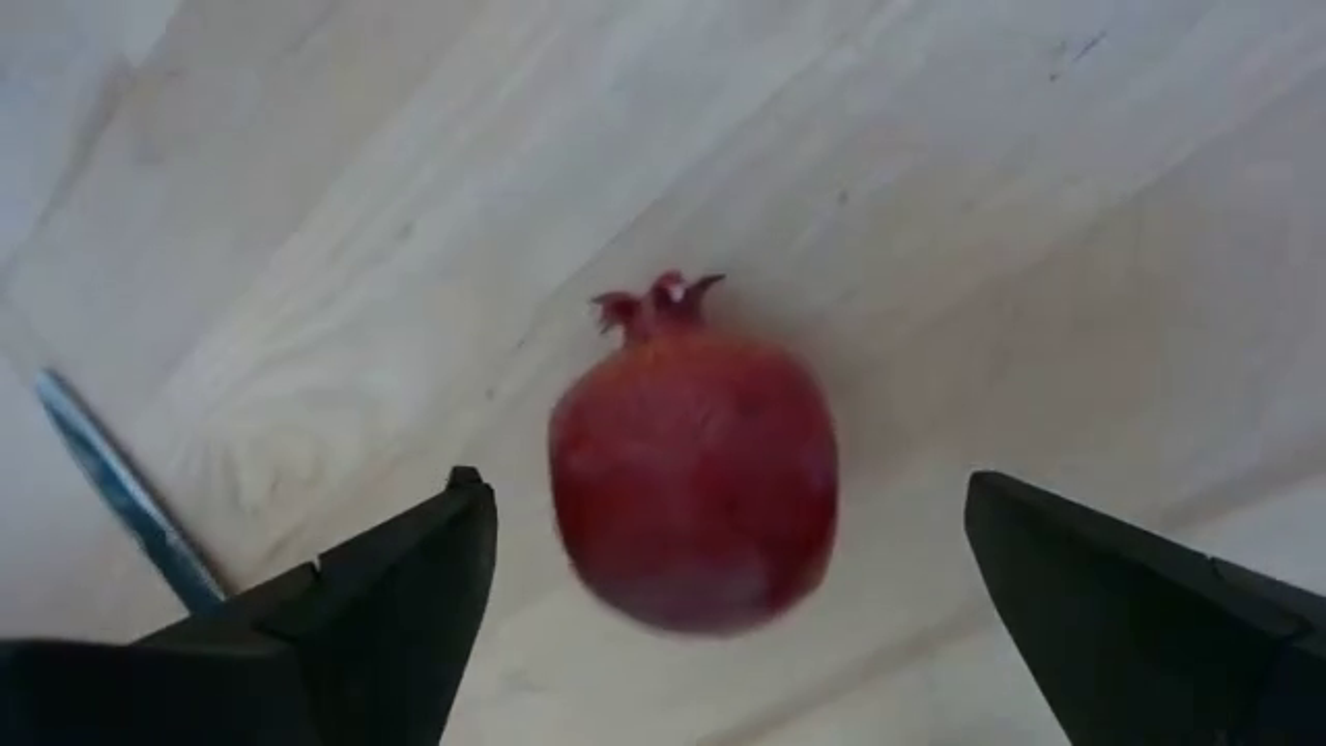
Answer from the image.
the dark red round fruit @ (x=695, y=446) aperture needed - 42 millimetres
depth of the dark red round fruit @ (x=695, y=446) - 90 millimetres
